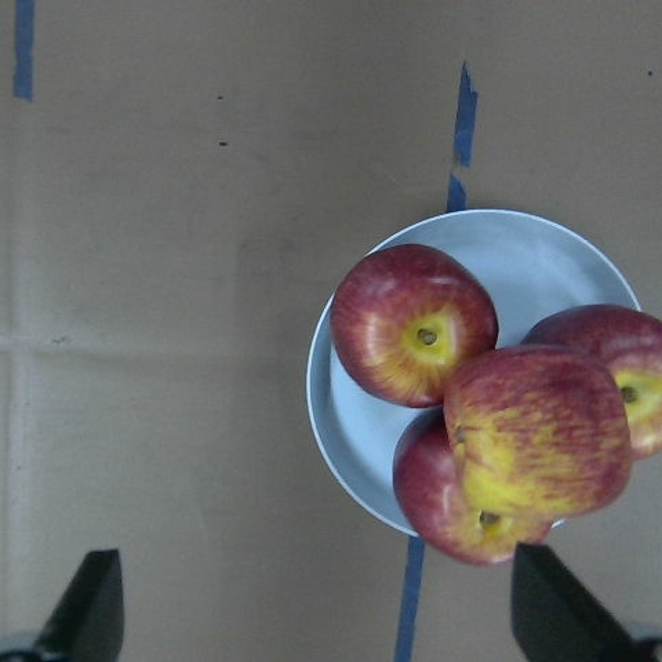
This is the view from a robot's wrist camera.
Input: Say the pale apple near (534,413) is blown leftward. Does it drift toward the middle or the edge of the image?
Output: the middle
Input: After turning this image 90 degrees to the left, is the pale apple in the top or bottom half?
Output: top
